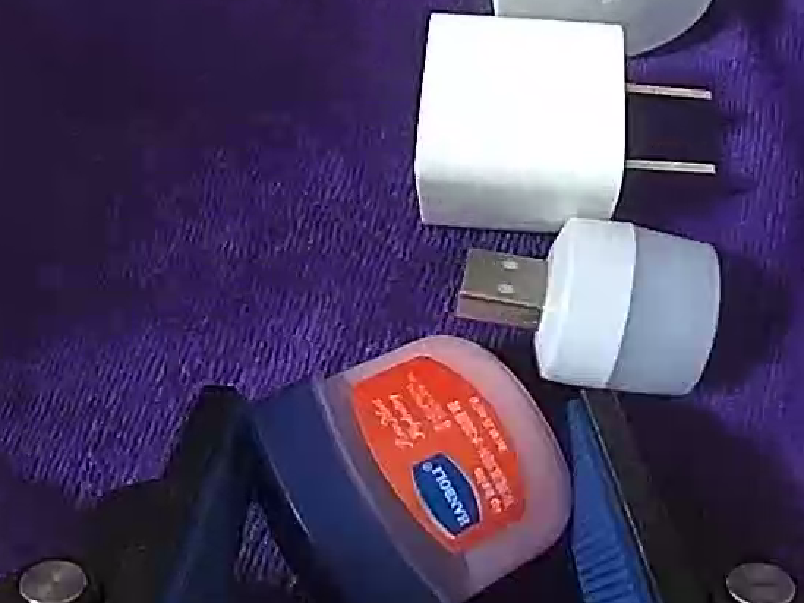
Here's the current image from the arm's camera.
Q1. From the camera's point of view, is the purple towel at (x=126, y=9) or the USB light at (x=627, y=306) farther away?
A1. The purple towel.

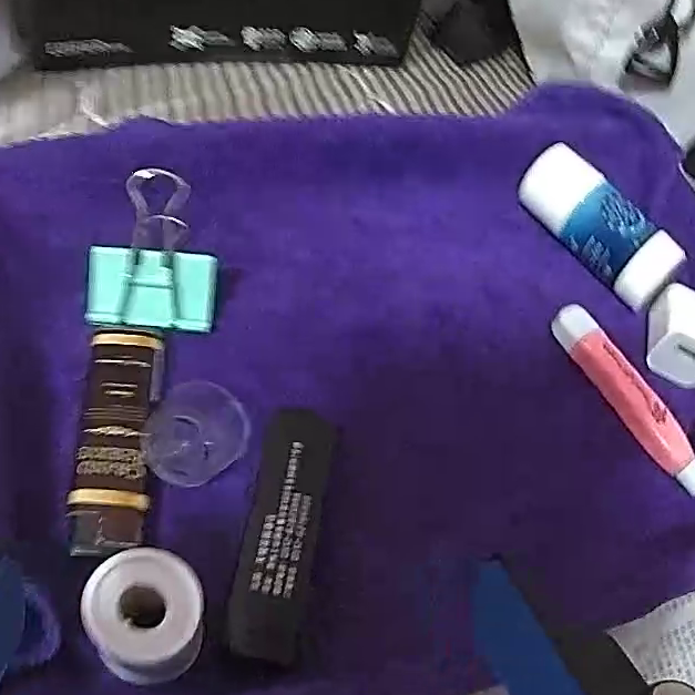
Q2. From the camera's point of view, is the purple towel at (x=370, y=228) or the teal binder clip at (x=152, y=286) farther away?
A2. The purple towel.

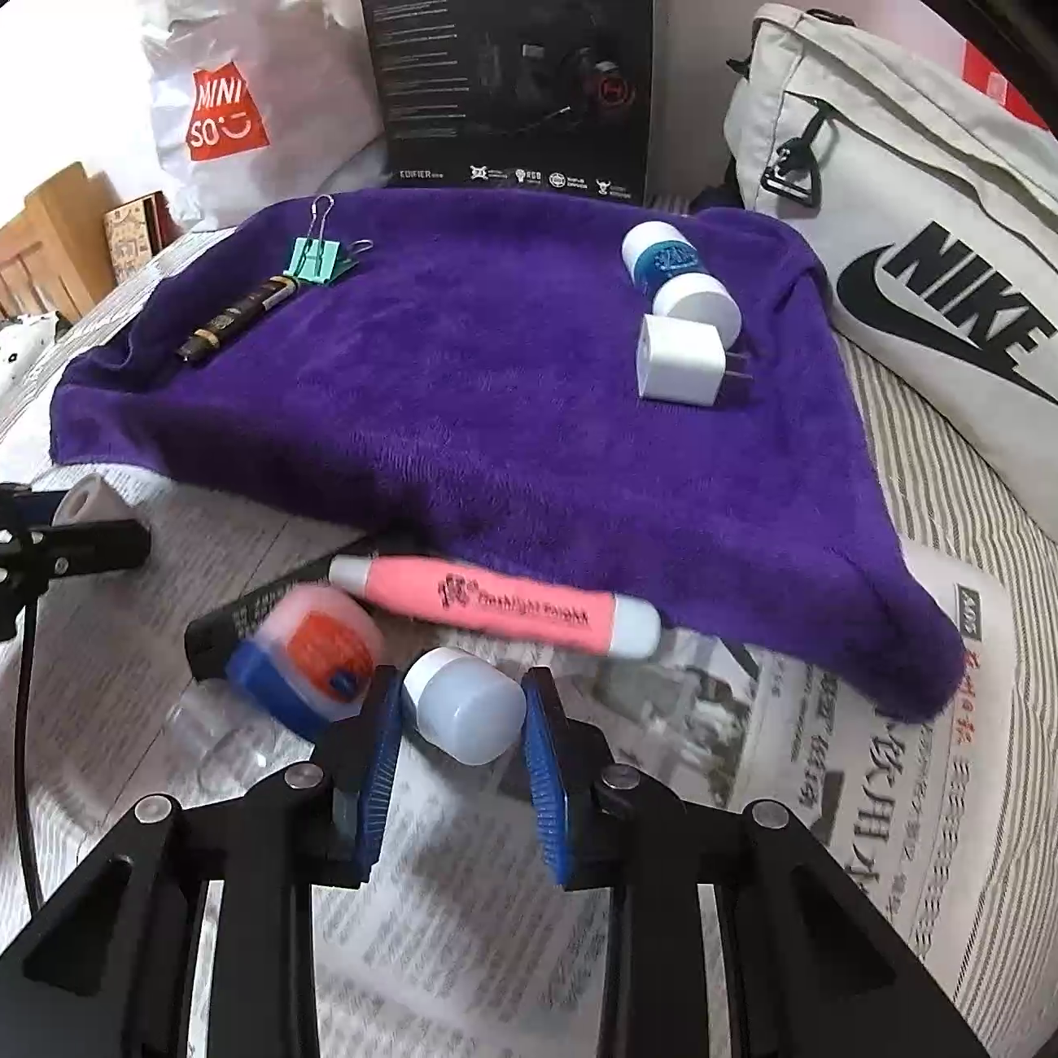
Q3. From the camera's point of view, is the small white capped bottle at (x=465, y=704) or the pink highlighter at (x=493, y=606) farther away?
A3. The pink highlighter.

